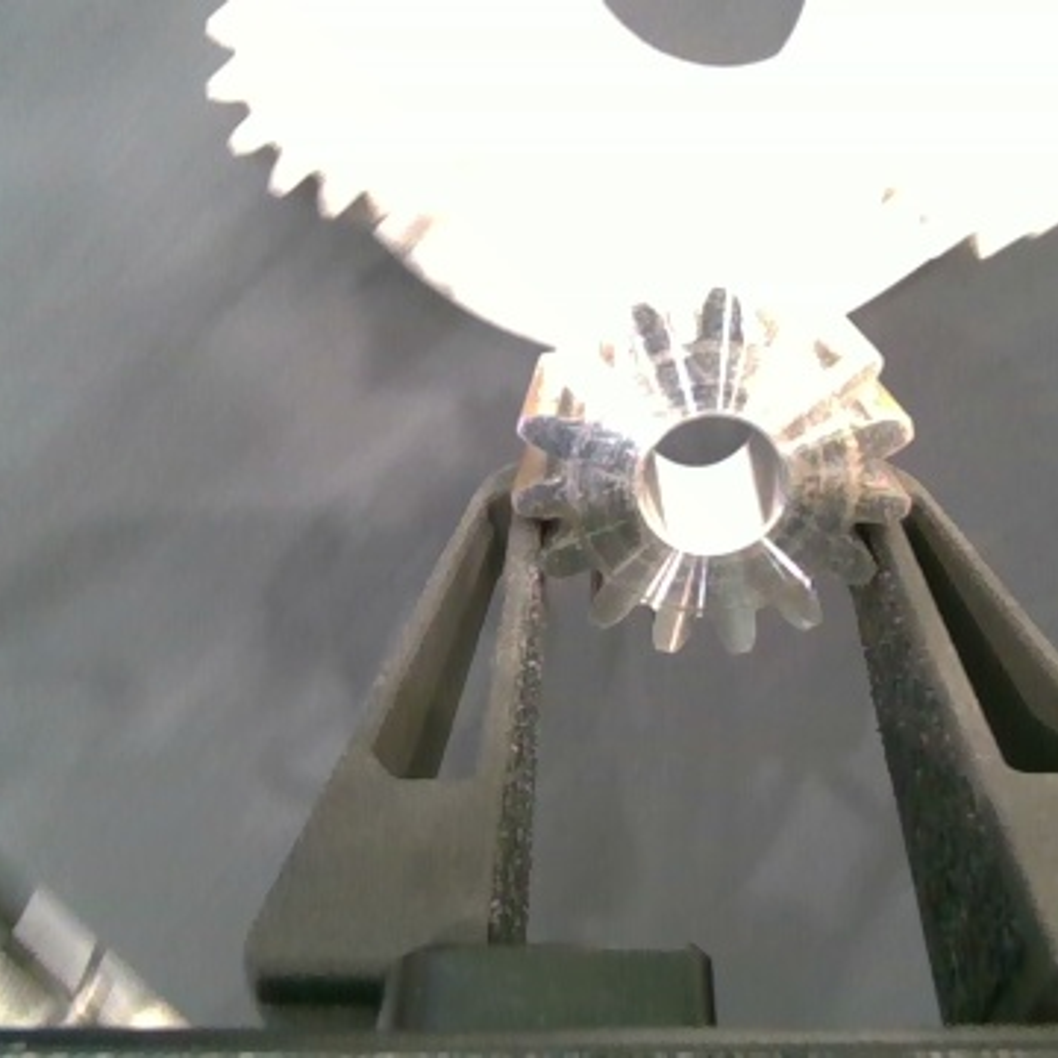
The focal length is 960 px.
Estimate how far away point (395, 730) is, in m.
0.082
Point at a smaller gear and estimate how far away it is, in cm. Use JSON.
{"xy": [712, 530], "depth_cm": 10.5}
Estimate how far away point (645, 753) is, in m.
0.205
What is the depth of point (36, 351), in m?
0.182
